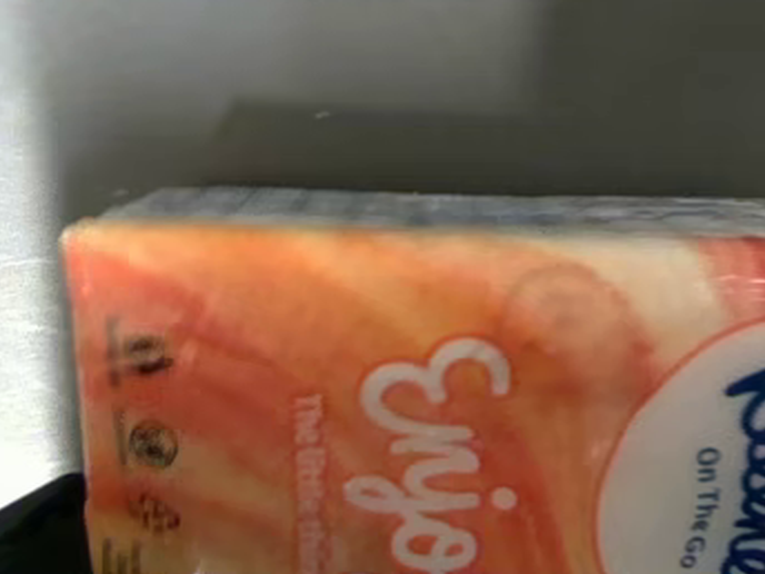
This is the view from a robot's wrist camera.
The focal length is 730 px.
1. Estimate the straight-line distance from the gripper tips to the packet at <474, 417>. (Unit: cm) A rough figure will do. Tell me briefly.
4cm from the fingertips.
